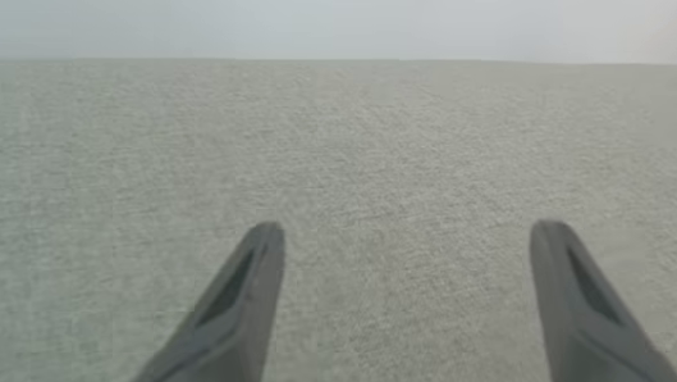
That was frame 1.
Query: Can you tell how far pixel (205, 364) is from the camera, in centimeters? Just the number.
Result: 8.0
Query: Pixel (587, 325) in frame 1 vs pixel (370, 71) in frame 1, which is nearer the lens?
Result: pixel (587, 325) in frame 1
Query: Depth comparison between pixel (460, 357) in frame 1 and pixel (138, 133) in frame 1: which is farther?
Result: pixel (138, 133) in frame 1
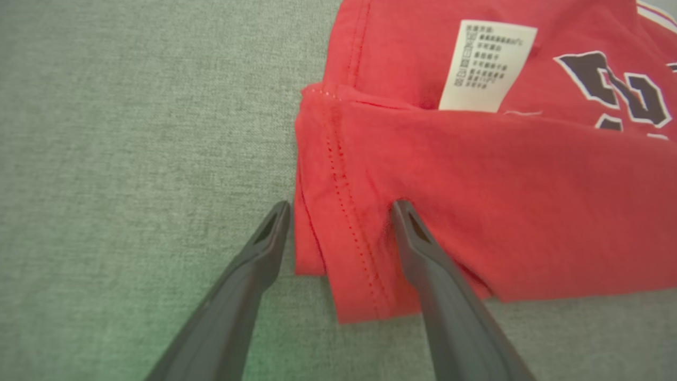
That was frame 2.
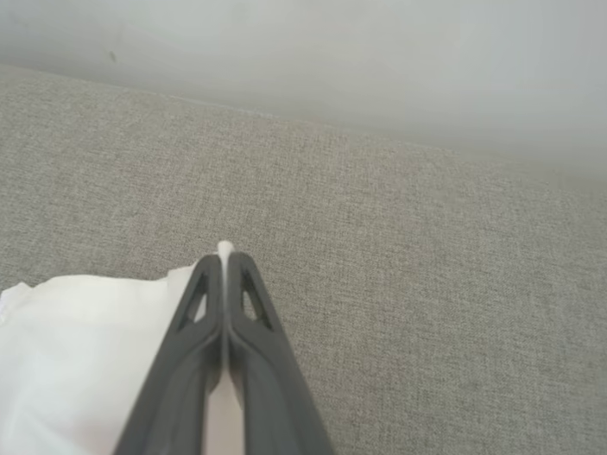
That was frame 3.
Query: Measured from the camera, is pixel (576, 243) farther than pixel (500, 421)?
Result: yep
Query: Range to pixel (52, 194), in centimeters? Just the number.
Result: 19.1
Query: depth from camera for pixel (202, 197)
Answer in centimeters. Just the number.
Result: 20.4
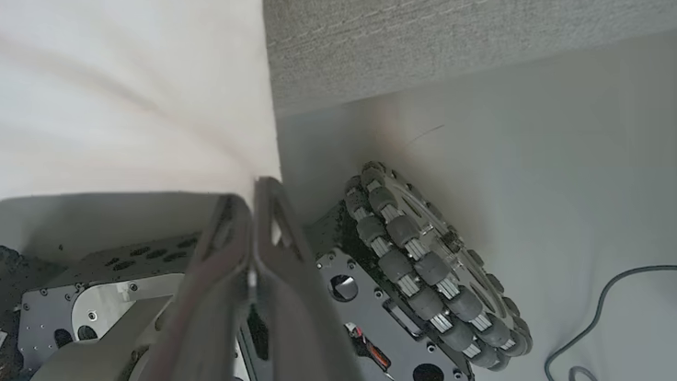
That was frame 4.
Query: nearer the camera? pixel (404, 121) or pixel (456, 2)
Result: pixel (456, 2)
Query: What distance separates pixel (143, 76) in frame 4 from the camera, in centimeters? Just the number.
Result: 15.5
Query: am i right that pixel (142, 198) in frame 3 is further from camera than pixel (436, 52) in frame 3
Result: nope
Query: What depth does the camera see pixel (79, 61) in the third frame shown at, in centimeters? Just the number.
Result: 38.4
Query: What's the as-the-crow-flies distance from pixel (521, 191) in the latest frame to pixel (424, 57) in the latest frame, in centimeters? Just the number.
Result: 30.4
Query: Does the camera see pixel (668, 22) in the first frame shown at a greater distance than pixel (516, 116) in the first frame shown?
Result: yep
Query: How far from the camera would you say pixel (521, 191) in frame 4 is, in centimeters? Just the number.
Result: 44.1
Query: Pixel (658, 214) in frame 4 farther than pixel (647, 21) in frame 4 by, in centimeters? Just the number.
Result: 27.9
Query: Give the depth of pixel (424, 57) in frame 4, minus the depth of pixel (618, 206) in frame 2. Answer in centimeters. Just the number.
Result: 6.6
